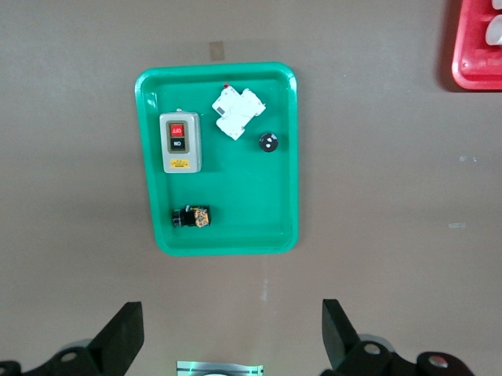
Q1. Please compute the straight-line distance between the green tray seen at (236, 227) and the counter seen at (268, 142).
A1. 7.3 inches.

Q2. Looking at the picture, what's the actual width of the green tray seen at (236, 227)?
A2. 10.3 inches.

Q3. How far is the counter seen at (268, 142) from me, looking through this camera?
A3. 19.2 inches.

